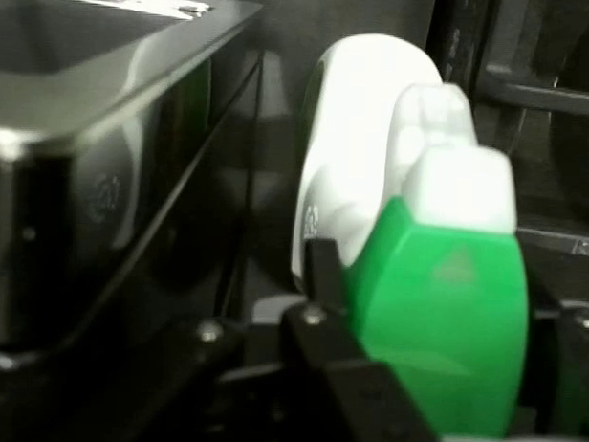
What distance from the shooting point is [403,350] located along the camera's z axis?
0.13m

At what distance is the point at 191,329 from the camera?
118 mm

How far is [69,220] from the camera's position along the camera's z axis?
0.09m

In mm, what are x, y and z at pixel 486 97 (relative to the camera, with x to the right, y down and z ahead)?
(81, -53, 298)

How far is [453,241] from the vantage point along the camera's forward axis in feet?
0.41

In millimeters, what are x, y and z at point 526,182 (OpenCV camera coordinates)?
(121, -20, 366)

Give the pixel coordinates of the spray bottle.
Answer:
(371, 111)

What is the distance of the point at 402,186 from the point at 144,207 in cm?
5.0

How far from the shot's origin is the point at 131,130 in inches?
4.37

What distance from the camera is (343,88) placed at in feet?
0.85

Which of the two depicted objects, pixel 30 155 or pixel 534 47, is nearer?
pixel 30 155

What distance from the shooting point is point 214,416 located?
11.5cm

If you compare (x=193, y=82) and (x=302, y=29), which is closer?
(x=193, y=82)

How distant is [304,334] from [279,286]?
31.1 cm

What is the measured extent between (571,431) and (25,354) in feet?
0.28

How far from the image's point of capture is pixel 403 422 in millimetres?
92

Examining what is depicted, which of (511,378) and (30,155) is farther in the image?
(511,378)

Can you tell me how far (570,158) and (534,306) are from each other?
9.65 inches
